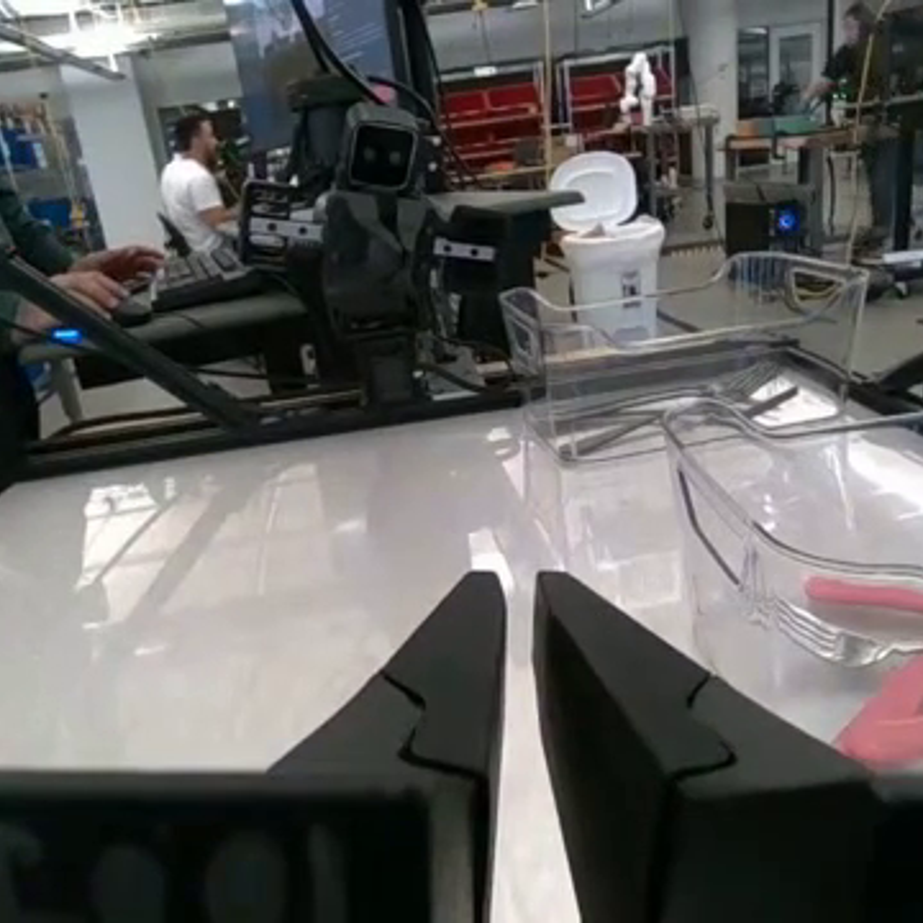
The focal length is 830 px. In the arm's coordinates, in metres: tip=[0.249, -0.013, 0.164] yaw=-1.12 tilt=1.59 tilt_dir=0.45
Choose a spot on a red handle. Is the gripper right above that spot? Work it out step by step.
Red handle: pixel (831, 590)
Spot straight below the gripper: below the picture
Offset right in the picture ≈ 0.154 m
Offset up in the picture ≈ 0.252 m
Picture right, in the arm's axes = (cos(yaw), sin(yaw)) = (cos(-1.12), sin(-1.12)) = (0.436, -0.900)
Picture up, in the arm's axes = (-sin(yaw), cos(yaw)) = (0.900, 0.436)
Move = offset right × picture right + offset up × picture up = 0.154 × (0.436, -0.900) + 0.252 × (0.900, 0.436) = (0.294, -0.029) m
New position = tip + move = (0.249, -0.013) + (0.294, -0.029) = (0.543, -0.042) m
Distance to move = √(0.294² + (-0.029)²) = 0.295 m
Lined up (within 0.02 m)? 0.295 ≥ 0.02, so no
